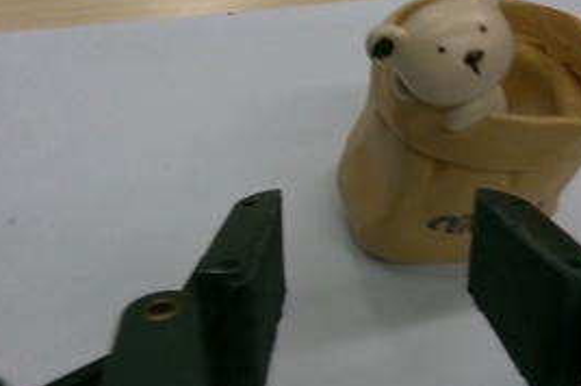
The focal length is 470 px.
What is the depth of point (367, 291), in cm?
17.3
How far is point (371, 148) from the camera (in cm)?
15.6
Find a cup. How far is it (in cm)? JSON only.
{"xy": [482, 163], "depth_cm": 13.5}
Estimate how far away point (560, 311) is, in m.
0.07
